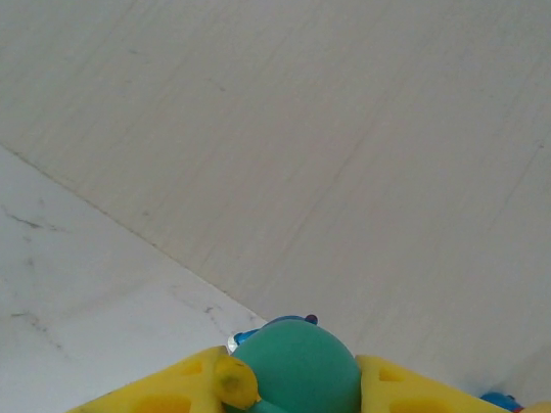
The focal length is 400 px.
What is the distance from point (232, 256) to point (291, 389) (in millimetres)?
63

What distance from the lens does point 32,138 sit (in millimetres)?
120

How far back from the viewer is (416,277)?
5.75 inches

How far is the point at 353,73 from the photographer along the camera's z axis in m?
0.143

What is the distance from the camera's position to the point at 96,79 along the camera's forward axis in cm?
12.4

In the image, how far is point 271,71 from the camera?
0.136m

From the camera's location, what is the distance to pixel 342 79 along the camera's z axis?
142mm

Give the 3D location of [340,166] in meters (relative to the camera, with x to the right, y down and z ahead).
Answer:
(0.023, -0.014, 0.141)

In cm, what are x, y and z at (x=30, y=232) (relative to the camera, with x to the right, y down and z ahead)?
(-10.6, 1.1, 17.7)

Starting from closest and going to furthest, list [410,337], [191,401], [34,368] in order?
[191,401]
[410,337]
[34,368]

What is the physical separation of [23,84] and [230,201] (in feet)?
0.225

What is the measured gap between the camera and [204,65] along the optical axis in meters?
0.131

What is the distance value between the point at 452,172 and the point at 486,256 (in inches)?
1.41

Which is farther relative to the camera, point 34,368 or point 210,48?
point 34,368

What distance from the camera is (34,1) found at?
0.121 metres

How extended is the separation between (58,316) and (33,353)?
0.018m

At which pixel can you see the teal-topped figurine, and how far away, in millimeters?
[293, 386], 74 millimeters

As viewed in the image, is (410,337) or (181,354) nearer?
(410,337)
